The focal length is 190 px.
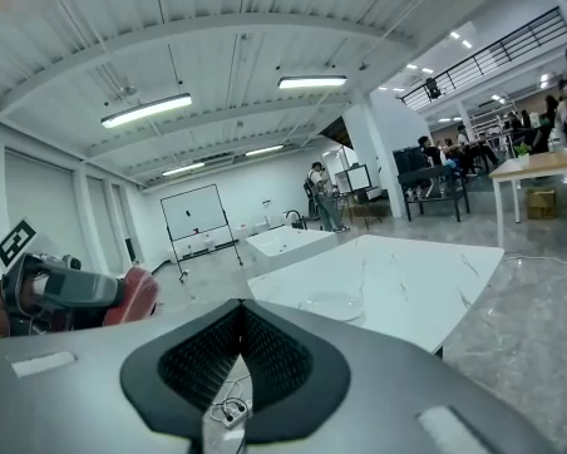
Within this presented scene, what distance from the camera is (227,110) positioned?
9.922 ft

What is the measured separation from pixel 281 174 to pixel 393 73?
3384 mm

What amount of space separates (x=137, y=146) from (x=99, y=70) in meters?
2.14

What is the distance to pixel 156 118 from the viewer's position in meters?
2.38

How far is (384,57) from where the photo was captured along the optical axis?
234.7 centimetres

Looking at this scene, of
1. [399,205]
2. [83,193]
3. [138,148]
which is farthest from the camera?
[399,205]

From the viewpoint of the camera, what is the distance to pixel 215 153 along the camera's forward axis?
427.1 cm

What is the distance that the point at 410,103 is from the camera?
160.55 inches

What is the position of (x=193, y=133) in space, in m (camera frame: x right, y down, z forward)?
(-1.826, -1.956, 3.360)

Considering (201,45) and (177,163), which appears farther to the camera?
(177,163)

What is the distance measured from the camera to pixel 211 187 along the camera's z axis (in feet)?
12.21

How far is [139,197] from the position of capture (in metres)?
4.16

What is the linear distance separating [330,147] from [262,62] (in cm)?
368.7

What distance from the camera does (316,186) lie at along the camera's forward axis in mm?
4002

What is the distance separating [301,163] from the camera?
513.5cm

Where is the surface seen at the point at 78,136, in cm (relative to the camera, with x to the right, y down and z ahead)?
(-315.8, -139.4, 169.3)

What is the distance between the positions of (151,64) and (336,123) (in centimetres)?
500.6

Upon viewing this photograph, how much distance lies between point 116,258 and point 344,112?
21.703ft

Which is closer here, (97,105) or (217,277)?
(97,105)

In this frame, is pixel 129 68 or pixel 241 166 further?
pixel 241 166

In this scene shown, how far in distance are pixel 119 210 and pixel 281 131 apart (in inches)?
185.95

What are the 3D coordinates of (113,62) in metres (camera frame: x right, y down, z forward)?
(-1.630, -1.657, 0.993)

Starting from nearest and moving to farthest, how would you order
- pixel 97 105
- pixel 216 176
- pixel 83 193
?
1. pixel 97 105
2. pixel 83 193
3. pixel 216 176
